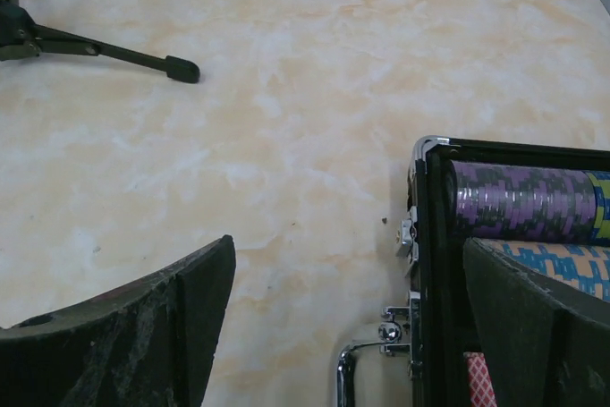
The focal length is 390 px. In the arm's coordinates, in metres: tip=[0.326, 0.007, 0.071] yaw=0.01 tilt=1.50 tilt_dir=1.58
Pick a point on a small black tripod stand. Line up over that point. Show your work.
Small black tripod stand: pixel (15, 39)
Where the gripper would land: (345, 302)
Error right in the image ≈ -0.218 m
Error up in the image ≈ 0.157 m
Image right, in the arm's axes = (cos(yaw), sin(yaw)) = (cos(0.01), sin(0.01)) = (1.000, 0.010)
Image up, in the arm's axes = (-sin(yaw), cos(yaw)) = (-0.010, 1.000)
Move = error right × image right + error up × image up = -0.218 × (1.000, 0.010) + 0.157 × (-0.010, 1.000) = (-0.220, 0.155) m
New position = tip + move = (0.326, 0.007) + (-0.220, 0.155) = (0.106, 0.162) m
Distance to move = √((-0.220)² + 0.155²) = 0.269 m
Lined up before the move (within 0.02 m)? 0.269 ≥ 0.02, so no
